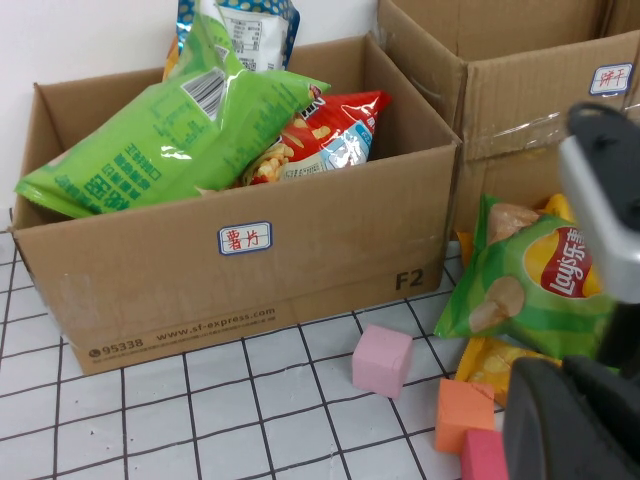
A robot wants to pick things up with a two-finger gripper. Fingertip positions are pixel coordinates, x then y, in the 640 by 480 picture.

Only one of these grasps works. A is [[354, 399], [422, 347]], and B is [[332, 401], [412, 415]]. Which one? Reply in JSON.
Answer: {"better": "A", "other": "misses"}

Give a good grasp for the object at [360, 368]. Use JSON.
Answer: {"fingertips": [[344, 361], [420, 376]]}

